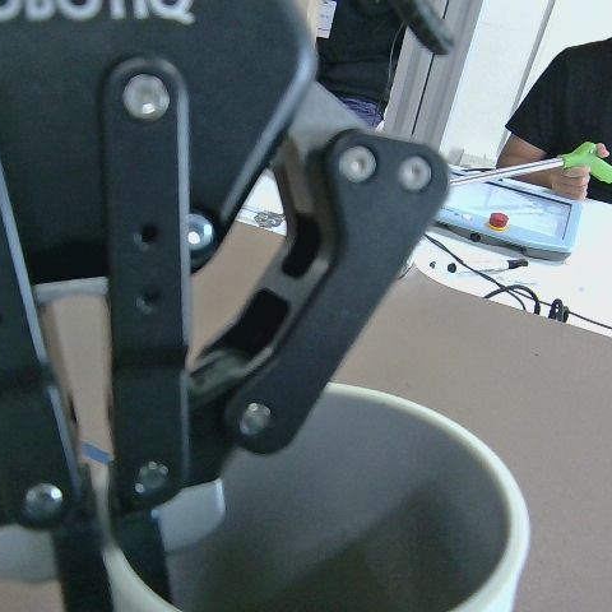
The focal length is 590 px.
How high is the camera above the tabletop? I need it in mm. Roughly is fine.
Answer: 364
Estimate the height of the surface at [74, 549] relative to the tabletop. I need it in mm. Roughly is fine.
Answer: 265
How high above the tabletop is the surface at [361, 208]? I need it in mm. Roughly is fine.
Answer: 319
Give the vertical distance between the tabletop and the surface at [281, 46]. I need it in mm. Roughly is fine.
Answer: 344
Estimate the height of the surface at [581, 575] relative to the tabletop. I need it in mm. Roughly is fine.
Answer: 0
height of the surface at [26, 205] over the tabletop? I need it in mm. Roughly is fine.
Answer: 323
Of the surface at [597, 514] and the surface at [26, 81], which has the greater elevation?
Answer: surface at [26, 81]
